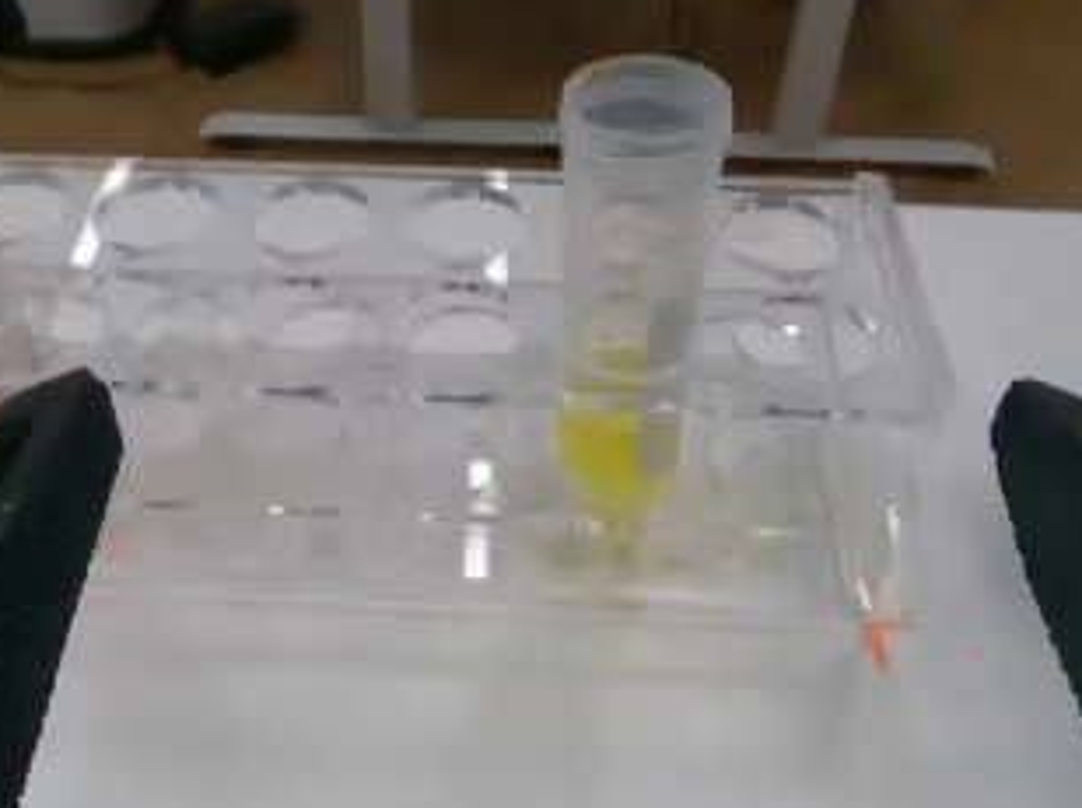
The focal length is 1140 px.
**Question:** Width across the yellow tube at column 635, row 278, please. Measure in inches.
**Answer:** 1.0 in

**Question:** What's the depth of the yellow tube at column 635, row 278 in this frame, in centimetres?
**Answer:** 21.3 cm

